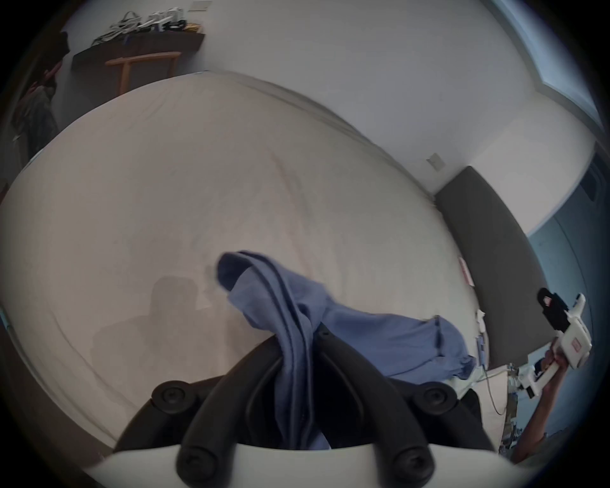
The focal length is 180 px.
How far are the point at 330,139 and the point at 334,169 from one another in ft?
0.889

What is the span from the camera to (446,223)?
1.173 meters

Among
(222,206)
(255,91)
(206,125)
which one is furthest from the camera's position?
(255,91)

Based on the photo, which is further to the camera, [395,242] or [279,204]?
[395,242]

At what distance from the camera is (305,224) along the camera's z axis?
317mm

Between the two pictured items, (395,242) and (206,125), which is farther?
(395,242)

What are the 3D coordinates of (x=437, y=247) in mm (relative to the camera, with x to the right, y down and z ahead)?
(603, 10, 682)

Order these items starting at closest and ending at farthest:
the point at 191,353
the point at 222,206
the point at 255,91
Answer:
the point at 191,353 < the point at 222,206 < the point at 255,91

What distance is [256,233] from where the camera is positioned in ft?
0.841

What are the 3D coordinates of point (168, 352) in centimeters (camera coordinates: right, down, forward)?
(-13.9, 11.0, 12.7)

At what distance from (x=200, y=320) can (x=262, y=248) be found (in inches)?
4.98

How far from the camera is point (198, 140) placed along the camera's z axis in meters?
0.298

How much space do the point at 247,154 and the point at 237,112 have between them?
0.254 meters

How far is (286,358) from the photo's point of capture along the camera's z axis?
0.073m

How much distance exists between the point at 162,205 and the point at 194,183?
6.7 centimetres

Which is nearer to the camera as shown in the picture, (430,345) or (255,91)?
(430,345)

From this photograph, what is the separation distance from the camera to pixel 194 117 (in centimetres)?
33.4

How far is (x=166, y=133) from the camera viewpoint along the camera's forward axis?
263mm

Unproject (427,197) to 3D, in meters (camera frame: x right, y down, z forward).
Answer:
(0.959, -0.376, 1.183)

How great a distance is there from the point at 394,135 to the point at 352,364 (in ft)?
4.832

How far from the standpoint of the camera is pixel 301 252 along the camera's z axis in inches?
11.01

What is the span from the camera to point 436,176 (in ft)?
4.118

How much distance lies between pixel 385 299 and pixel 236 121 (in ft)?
1.892
